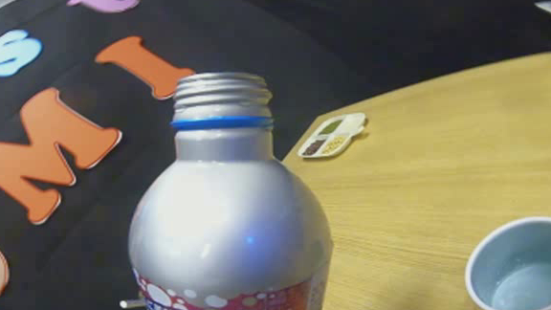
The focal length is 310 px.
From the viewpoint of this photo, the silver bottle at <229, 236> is 7 centimeters away.
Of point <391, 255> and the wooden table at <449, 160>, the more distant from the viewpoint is the wooden table at <449, 160>.
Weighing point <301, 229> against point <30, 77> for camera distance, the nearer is point <301, 229>.
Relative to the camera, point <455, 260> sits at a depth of 24 centimeters.
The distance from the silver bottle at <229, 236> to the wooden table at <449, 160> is 36 centimeters.
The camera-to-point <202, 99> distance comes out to 9 centimeters.
